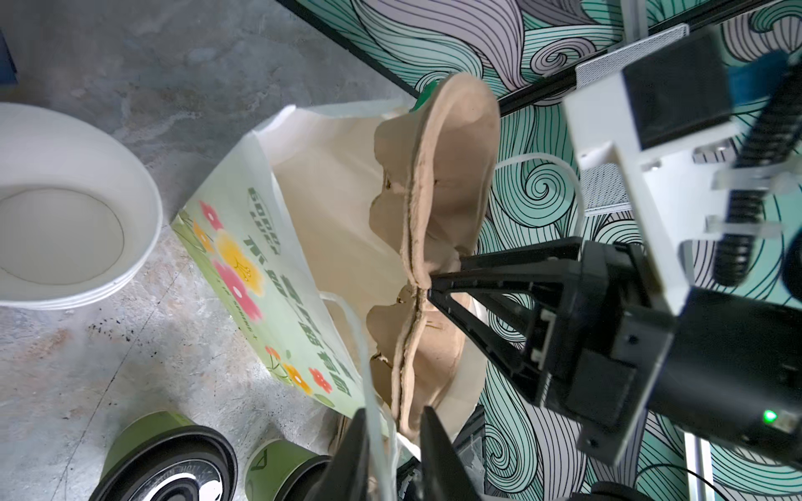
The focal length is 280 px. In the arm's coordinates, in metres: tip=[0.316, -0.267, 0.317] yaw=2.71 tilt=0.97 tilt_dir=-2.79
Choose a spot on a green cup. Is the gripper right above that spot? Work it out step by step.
Green cup: at (285, 468)
Spot straight below the gripper: (188, 342)
Gap right in the image ≈ 0.078 m
Gap up in the image ≈ -0.120 m
Image right, in the arm's axes = (cos(yaw), sin(yaw)) = (cos(2.71), sin(2.71)) = (-0.908, 0.418)
Image up, in the arm's axes = (-sin(yaw), cos(yaw)) = (-0.418, -0.908)
Move = gap right * image right + gap up * image up = 0.078 * (-0.908, 0.418) + (-0.120) * (-0.418, -0.908) = (-0.021, 0.142) m
Goal = tip + move = (0.316, -0.267) + (-0.021, 0.142) = (0.295, -0.125) m
Distance to move = sqrt((-0.021)^2 + 0.142^2) = 0.144 m
Lined up (within 0.02 m)? 0.144 >= 0.02, so no
